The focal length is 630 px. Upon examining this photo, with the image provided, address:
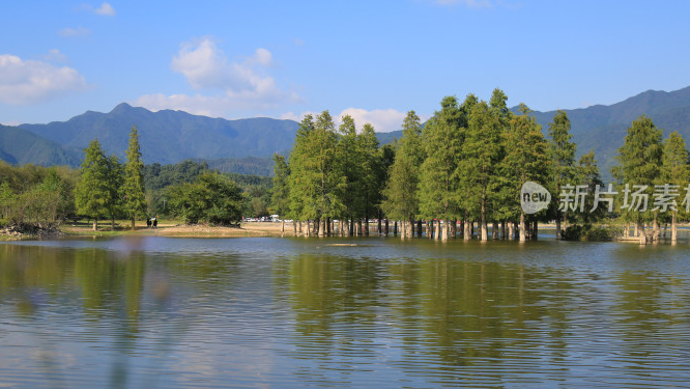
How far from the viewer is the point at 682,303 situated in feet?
104

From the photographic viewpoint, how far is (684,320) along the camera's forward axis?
26.0 metres

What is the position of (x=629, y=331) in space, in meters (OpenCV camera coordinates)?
(10.42, 5.02, 23.06)

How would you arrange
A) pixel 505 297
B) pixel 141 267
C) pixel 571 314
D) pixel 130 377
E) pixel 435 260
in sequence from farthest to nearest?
pixel 435 260
pixel 141 267
pixel 505 297
pixel 571 314
pixel 130 377

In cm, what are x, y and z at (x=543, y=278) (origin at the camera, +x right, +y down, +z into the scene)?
(1399, 593, 4431)

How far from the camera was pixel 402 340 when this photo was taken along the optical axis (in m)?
20.7

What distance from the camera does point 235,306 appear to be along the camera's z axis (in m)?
28.7

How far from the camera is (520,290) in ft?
120

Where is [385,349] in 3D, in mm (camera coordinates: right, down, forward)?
(1261, 4766, 19297)

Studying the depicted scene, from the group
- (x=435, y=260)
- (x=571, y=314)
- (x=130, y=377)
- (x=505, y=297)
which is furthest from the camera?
(x=435, y=260)

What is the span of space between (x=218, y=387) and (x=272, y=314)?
38.7 feet

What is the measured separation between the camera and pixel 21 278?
4004 centimetres

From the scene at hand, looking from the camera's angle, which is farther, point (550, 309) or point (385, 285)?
point (385, 285)

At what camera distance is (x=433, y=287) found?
3753cm

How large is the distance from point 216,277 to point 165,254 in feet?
89.7

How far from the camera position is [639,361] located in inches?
704

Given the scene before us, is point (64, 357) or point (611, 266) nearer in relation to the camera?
point (64, 357)

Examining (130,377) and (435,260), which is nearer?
(130,377)

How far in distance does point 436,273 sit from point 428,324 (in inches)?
927

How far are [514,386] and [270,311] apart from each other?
14.3 metres

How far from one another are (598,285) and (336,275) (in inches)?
693

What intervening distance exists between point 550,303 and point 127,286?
23512mm

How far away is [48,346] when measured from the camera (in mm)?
18940
